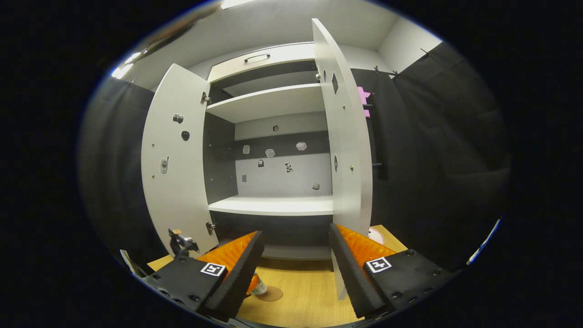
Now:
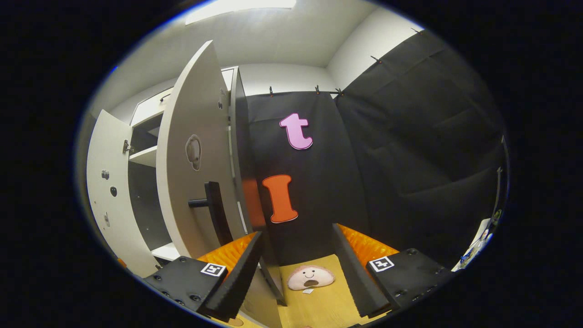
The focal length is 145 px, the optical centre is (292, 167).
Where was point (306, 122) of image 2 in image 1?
[369, 95]
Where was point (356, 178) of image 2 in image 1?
[411, 152]
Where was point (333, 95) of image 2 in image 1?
[391, 76]
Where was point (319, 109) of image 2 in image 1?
[380, 86]
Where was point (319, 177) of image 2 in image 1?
[382, 146]
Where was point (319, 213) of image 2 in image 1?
[378, 179]
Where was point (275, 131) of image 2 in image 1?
hidden
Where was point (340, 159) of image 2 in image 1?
[400, 133]
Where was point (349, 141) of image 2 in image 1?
[407, 119]
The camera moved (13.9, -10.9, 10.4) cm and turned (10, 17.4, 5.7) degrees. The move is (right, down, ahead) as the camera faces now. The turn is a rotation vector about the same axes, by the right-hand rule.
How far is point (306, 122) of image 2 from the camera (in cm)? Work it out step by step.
Match in image 1: (369, 95)
Lens distortion: too large to triangulate
Depth: about 87.3 cm
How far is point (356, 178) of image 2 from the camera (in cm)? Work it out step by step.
Match in image 1: (411, 152)
Lens distortion: too large to triangulate
Depth: about 82.8 cm
